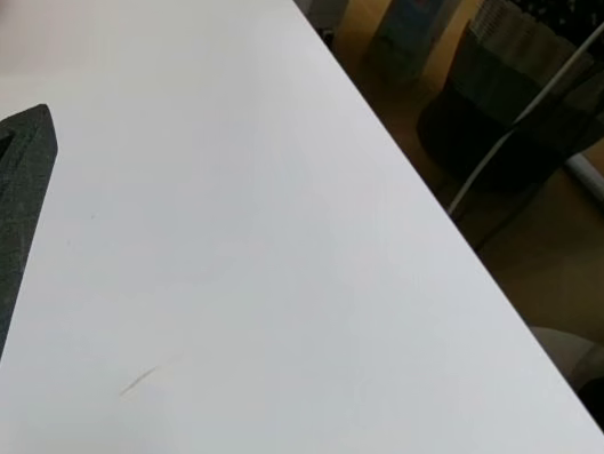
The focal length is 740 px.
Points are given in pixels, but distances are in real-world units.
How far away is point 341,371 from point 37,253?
0.472ft

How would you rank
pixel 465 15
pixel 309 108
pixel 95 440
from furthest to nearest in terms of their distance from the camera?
pixel 465 15 → pixel 309 108 → pixel 95 440

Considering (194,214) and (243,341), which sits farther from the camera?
(194,214)

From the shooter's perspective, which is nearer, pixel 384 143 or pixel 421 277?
pixel 421 277

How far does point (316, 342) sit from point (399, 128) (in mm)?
1476

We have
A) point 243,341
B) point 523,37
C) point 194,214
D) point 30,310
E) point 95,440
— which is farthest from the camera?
point 523,37

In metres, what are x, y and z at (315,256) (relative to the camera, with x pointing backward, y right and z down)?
(-0.374, 0.006, 0.014)

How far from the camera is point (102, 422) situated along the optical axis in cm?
28.4

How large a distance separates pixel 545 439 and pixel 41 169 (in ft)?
0.974

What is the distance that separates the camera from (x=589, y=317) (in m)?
1.599

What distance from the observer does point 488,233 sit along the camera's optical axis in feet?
5.433

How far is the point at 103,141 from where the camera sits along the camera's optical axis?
38.0cm

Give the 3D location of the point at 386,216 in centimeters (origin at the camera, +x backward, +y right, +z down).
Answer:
(-41.1, 4.6, -0.6)

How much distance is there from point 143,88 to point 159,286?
139 millimetres

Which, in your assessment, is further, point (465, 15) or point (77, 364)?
point (465, 15)

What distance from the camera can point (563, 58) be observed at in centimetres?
144.9

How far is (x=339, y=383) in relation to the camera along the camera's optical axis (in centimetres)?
33.0

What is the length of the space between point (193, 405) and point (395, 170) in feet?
0.657

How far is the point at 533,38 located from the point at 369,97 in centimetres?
45.2

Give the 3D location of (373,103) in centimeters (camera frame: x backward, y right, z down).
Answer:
(-179.8, 17.3, -30.3)

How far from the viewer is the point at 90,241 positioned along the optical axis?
1.103 ft

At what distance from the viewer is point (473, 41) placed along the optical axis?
5.258 ft

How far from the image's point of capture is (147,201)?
0.363 metres
